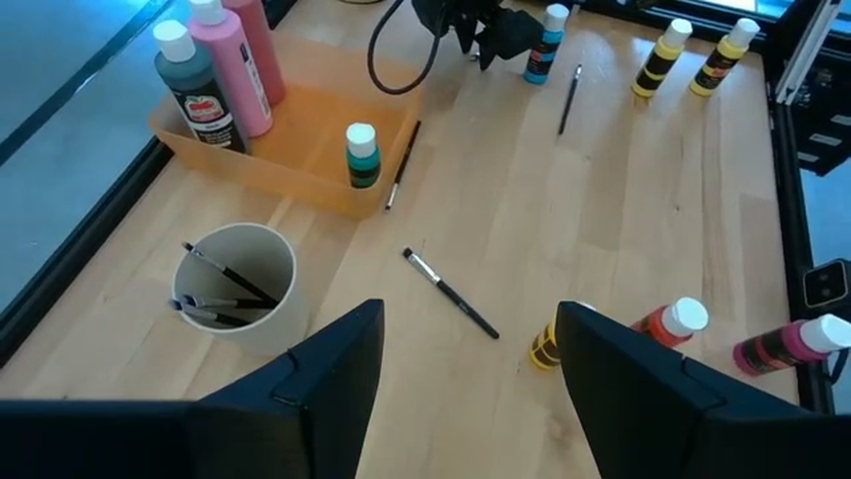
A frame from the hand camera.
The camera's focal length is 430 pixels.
what in-plane offset gets the end effector aligned with the white cap near (173,37) in the wrist cam view 9.0 inches left / 3.8 inches up
